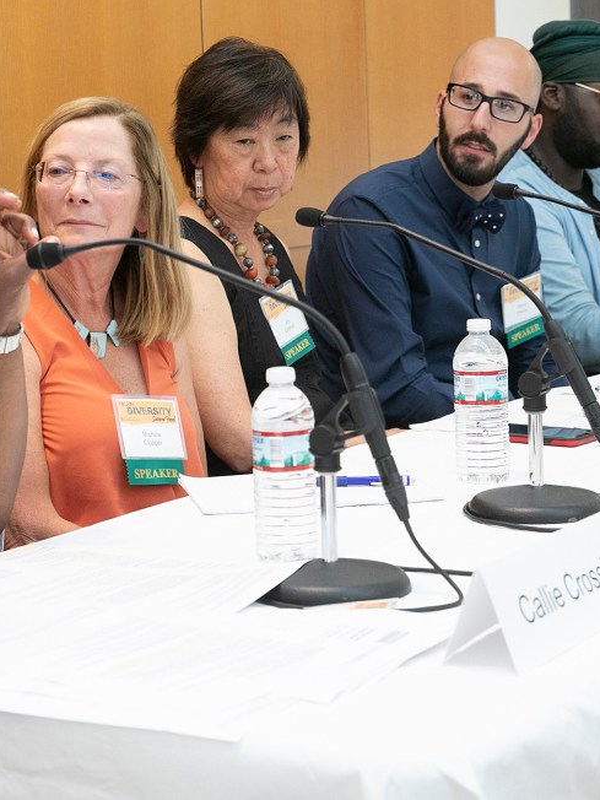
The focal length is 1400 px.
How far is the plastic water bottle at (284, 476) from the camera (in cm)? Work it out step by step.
Edges: (280, 366), (288, 561)
Physical size across the view ≈ 20.9 cm
Apparent size = √((288 - 280)² + (561 - 366)²) = 195 px
Depth = focal length × physical size / apparent size = 1400 × 20.9 / 195 = 150.1 cm
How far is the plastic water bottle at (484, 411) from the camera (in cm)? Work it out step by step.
Edges: (480, 317), (483, 485)
Physical size across the view ≈ 23.1 cm
Apparent size = √((483 - 480)² + (485 - 317)²) = 168 px
Depth = focal length × physical size / apparent size = 1400 × 23.1 / 168 = 192.5 cm
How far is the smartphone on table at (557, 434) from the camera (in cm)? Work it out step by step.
Edges: (508, 433), (594, 439)
Physical size across the view ≈ 13.2 cm
Apparent size = √((594 - 508)² + (439 - 433)²) = 86 px
Depth = focal length × physical size / apparent size = 1400 × 13.2 / 86 = 214.9 cm
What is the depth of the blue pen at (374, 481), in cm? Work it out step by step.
Edges: (336, 481), (412, 481)
Physical size across the view ≈ 10.1 cm
Apparent size = 412 - 336 = 76 px
Depth = focal length × physical size / apparent size = 1400 × 10.1 / 76 = 186.1 cm
